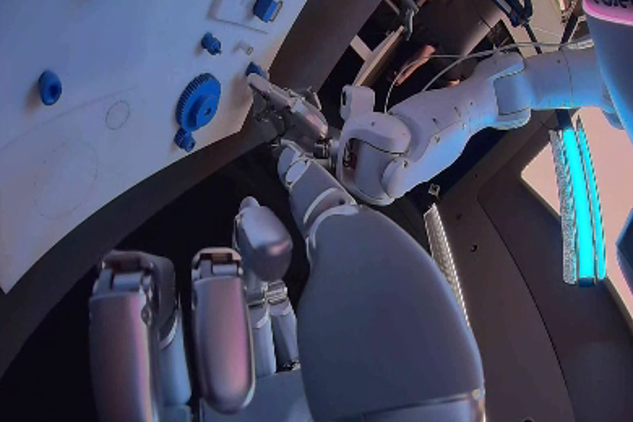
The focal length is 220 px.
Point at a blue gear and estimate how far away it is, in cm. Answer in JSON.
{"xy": [198, 103], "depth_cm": 20.1}
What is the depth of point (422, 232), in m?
2.30
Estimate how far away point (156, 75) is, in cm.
14.0
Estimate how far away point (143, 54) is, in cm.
11.3
